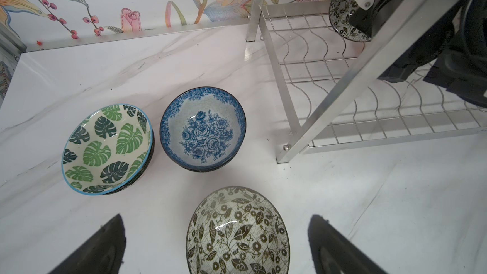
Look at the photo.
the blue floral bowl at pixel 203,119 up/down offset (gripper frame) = Down: 4.7 cm.
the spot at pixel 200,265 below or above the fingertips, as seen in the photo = Below.
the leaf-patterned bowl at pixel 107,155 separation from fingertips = 25.6 cm.
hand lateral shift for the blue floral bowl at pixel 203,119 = Left: 2.1 cm.
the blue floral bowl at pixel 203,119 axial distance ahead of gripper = 20.8 cm.
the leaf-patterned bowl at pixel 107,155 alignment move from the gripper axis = Left: 16.8 cm and down: 8.7 cm.
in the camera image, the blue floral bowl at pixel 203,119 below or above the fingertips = Above.
